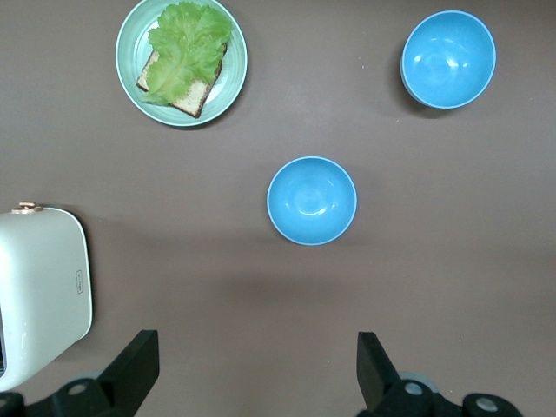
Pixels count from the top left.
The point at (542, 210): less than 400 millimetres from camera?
no
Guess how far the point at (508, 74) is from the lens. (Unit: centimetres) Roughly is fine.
about 52 centimetres
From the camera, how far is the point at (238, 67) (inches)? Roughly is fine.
about 20 inches
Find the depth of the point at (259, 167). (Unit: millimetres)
about 545 millimetres
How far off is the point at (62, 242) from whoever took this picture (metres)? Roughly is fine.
about 0.50 metres
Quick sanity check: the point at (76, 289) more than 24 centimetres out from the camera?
yes
